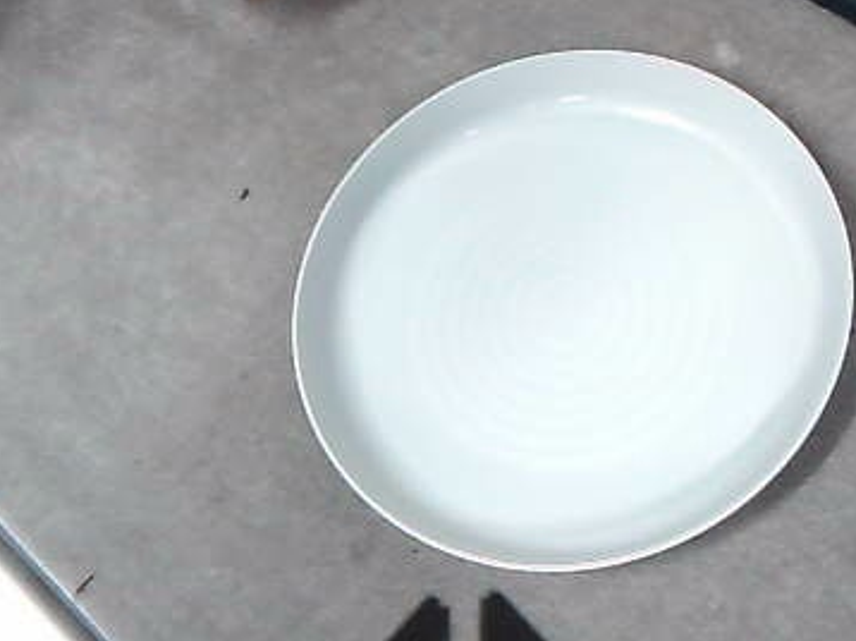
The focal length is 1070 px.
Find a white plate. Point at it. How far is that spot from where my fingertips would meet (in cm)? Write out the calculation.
Where the fingertips would meet: pixel (467, 631), depth ≈ 12.3 cm
White plate: pixel (575, 285), depth ≈ 37.1 cm
Ahead = object depth - fingertip depth = 37.1 - 12.3 = 24.8 cm
Right of the fingertips ≈ 3.9 cm
Down from the fingertips ≈ -6.0 cm
Straight-line distance = sqrt(ahead^2 + right^2 + down^2) = sqrt(24.8^2 + 3.9^2 + (-6.0)^2) = 25.8 cm
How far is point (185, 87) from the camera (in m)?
0.452
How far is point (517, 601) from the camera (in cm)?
34.3
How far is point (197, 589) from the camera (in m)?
0.374
